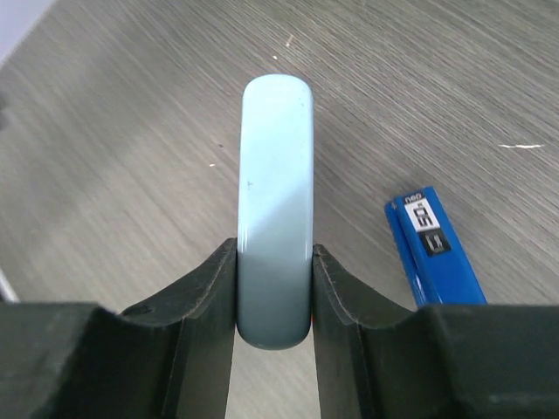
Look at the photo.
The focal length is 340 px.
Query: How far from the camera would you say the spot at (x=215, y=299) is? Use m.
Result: 0.091 metres
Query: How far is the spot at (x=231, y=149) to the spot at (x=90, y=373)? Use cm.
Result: 24.6 centimetres
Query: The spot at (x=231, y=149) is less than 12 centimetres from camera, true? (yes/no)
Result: no
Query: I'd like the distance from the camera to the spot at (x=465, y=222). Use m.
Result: 0.223 metres
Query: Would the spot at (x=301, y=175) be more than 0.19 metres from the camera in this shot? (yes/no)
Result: no
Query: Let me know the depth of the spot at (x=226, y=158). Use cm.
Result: 27.5 centimetres
